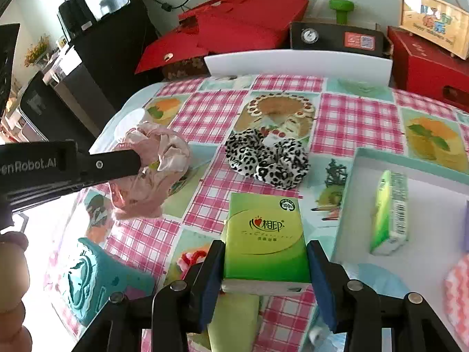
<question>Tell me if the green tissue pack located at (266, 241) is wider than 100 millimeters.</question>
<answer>no</answer>
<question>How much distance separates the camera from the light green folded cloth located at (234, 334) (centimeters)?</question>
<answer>around 14.6 centimeters</answer>
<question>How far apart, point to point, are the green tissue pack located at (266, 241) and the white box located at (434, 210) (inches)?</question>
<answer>around 7.5 inches</answer>
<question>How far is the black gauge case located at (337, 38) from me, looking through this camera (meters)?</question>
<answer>around 0.292 meters</answer>
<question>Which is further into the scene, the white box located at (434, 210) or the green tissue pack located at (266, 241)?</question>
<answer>the white box</answer>
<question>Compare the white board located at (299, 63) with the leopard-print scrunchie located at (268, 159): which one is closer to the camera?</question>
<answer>the leopard-print scrunchie</answer>
